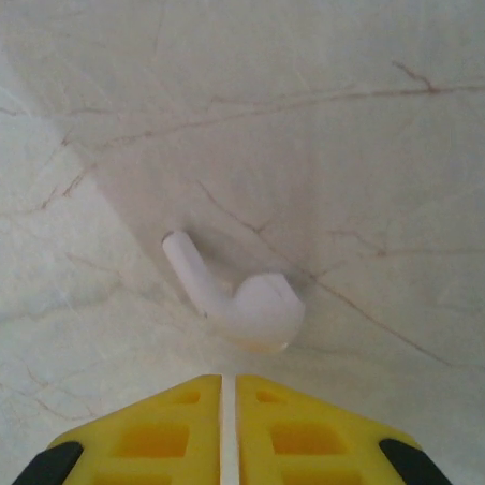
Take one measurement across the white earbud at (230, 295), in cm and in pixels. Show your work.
Physical size ≈ 3.0 cm
Opposite edges: (174, 271), (301, 326)
Size in the image = √((301 - 174)² + (326 - 271)²) = 138 px
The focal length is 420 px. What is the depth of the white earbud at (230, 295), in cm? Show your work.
Distance from the camera = focal length × physical size / size in the image = 420 × 3.0 / 138 = 9.1 cm
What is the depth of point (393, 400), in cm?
8.7
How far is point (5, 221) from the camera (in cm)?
11.3
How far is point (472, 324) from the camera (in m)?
0.077
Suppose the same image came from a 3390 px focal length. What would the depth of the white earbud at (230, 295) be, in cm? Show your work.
Distance from the camera = focal length × physical size / size in the image = 3390 × 3.0 / 138 = 73.7 cm
